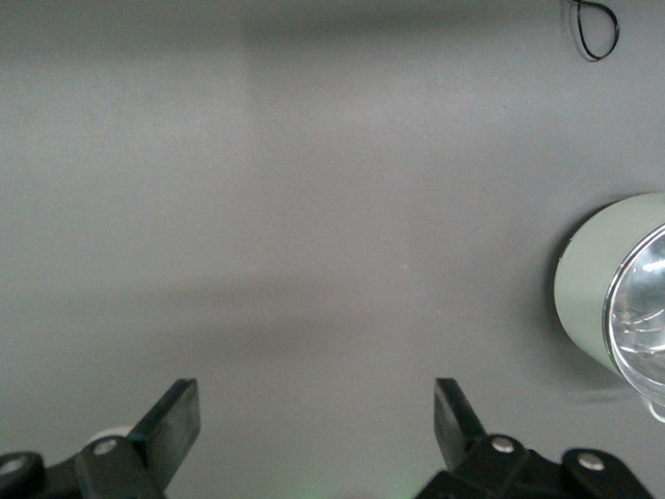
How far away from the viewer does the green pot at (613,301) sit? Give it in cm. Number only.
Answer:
45.0
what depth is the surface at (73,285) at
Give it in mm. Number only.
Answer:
595
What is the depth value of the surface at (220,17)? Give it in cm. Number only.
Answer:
51.1
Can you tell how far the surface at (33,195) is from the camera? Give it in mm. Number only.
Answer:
567
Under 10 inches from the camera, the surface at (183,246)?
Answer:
No
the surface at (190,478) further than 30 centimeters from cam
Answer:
Yes
